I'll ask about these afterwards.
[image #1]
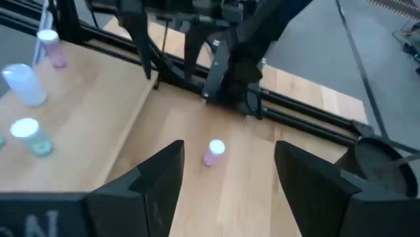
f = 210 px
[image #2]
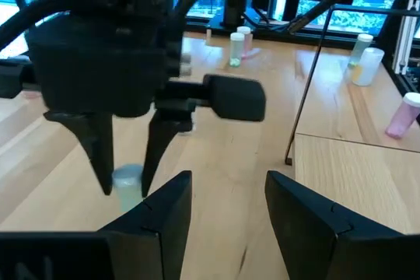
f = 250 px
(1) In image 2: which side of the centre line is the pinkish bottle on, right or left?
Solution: right
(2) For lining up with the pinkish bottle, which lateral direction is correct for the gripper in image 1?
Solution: left
